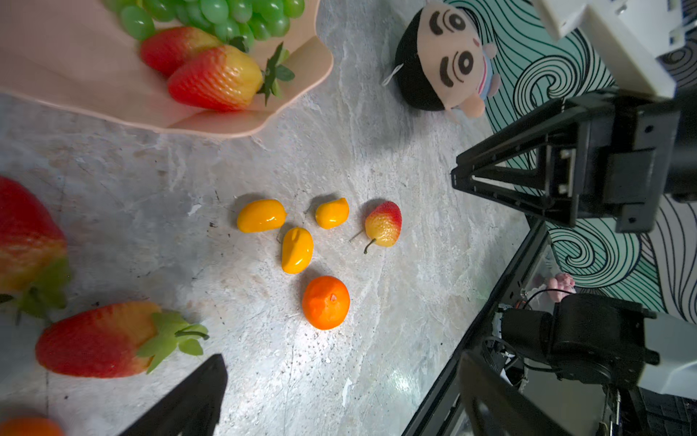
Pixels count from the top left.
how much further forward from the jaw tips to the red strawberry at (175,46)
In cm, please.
approximately 13.9 cm

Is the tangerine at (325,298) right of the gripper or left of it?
left

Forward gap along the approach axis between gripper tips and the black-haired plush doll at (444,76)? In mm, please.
approximately 262 mm

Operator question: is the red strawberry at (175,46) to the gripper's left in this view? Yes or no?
yes

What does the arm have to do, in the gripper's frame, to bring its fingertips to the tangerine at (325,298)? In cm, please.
left: 1.5 cm, down: 5.6 cm, forward: 9.2 cm

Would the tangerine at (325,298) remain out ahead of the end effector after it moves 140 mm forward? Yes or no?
no

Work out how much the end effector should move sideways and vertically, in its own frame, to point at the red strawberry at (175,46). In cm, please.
left: 11.5 cm, up: 11.4 cm

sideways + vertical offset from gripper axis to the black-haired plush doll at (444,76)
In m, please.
right: 0.117 m, up: 0.102 m

